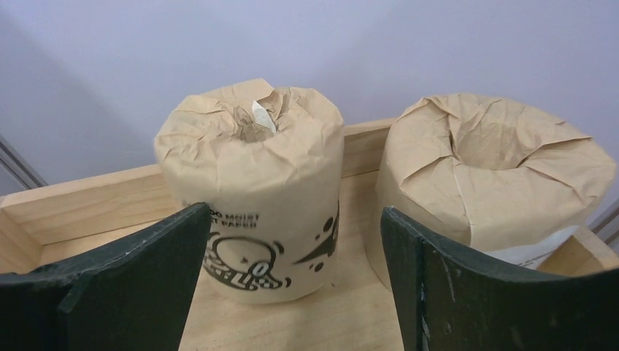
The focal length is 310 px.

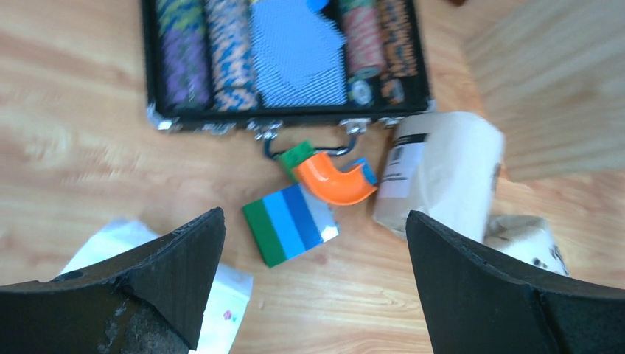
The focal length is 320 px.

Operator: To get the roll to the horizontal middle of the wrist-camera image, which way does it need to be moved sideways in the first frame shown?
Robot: right
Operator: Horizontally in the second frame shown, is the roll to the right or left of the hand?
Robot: right
